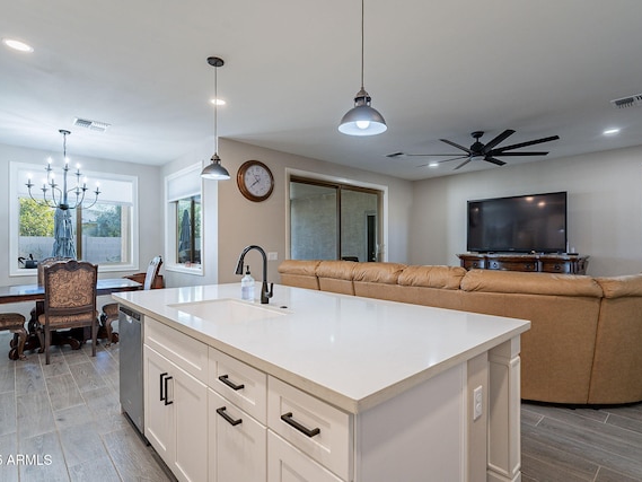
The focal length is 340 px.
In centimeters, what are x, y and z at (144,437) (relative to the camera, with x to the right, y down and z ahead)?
(-109, 122, 216)

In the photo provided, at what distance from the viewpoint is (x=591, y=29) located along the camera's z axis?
7.18ft

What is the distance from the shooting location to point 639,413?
235 cm

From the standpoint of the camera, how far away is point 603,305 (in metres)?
2.23

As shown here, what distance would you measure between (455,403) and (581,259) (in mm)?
5114

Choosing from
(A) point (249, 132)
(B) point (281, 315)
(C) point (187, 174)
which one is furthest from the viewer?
(C) point (187, 174)

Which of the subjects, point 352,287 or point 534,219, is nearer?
point 352,287

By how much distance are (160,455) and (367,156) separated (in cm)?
474

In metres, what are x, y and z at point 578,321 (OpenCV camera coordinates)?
(1.78, 0.55, 2.29)

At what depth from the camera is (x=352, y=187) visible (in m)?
6.49

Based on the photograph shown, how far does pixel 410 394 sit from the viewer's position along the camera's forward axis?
3.24 ft

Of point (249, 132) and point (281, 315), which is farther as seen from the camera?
point (249, 132)

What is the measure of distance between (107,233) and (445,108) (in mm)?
5448

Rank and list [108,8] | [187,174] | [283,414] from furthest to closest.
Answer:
[187,174]
[108,8]
[283,414]

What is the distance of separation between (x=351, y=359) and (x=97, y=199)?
5843mm

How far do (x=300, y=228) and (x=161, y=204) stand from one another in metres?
2.56

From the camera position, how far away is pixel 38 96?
327 centimetres

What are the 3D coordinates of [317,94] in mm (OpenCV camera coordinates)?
(-27, -1391, 3227)

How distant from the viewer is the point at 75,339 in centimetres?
421

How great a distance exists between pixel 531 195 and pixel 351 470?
5.92 m

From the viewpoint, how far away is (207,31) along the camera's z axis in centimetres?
227

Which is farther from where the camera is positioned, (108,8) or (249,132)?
(249,132)

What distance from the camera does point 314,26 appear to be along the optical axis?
7.26ft
